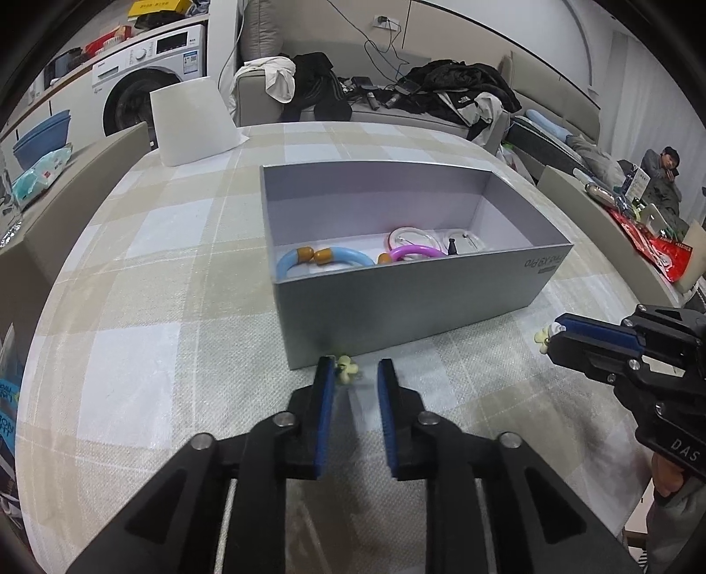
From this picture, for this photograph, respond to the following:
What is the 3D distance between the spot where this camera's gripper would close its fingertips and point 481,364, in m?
0.077

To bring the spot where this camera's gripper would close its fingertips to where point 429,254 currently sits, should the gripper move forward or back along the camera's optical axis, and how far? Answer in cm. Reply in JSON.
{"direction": "forward", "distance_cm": 5.1}

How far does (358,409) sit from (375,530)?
59 mm

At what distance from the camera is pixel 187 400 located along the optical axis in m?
0.111

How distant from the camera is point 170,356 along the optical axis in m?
0.123

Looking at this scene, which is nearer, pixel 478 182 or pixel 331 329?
pixel 331 329

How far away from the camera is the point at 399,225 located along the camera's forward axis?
0.205 m

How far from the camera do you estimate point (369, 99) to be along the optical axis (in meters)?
0.953

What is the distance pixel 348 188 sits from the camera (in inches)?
6.57

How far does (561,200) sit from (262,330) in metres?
0.508

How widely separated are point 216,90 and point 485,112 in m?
1.285

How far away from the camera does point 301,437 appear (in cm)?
7.3

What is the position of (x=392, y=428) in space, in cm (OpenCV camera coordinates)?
(1.2, 4.0, 7.8)

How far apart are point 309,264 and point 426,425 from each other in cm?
13.0

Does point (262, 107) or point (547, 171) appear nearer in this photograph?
point (547, 171)

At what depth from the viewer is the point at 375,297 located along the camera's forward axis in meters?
0.107

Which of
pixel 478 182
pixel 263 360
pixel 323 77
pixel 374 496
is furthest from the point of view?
pixel 323 77

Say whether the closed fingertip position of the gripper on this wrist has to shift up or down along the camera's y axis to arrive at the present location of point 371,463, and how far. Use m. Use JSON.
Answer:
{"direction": "down", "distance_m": 0.037}

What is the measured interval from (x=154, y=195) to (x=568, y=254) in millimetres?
487

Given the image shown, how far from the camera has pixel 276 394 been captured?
0.122 meters

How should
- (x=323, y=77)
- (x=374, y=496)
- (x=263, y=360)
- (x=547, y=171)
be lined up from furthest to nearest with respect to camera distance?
(x=323, y=77) > (x=547, y=171) > (x=263, y=360) > (x=374, y=496)

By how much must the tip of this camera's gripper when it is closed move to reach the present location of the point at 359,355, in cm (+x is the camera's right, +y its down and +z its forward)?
(0.4, -0.7, 1.0)

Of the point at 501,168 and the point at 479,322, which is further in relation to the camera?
the point at 501,168

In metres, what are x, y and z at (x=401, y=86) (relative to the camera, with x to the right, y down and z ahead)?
(0.234, -1.035, 0.989)

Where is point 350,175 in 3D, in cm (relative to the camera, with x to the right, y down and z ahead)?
(-0.2, -8.0, 16.0)

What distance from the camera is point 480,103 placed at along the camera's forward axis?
970mm

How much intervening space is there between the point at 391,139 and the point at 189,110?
31.9cm
